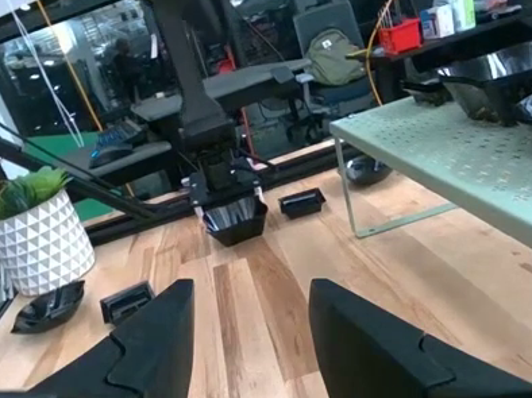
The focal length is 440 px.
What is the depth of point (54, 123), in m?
3.44
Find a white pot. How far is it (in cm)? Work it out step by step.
Pixel: (41, 244)
Endpoints: (1, 263), (82, 226)
Apparent size = √((82 - 1)² + (263 - 226)²) = 89 px
True size ≈ 12.6 cm
Distance = focal length × true size / apparent size = 440 × 12.6 / 89 = 62.3 cm
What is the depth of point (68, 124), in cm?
344.6
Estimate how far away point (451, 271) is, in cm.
39.7
